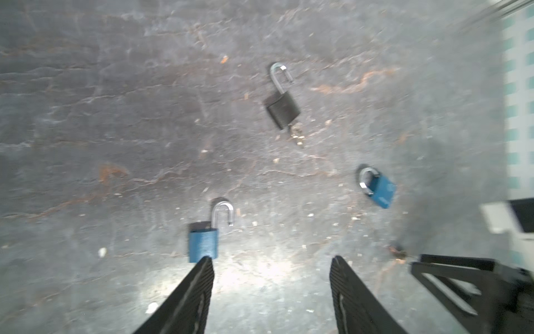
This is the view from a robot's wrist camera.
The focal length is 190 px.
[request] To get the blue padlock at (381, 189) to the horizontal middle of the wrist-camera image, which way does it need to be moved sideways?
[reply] left
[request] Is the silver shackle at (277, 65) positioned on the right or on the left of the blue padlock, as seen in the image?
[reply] left
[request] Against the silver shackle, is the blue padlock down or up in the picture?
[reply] down
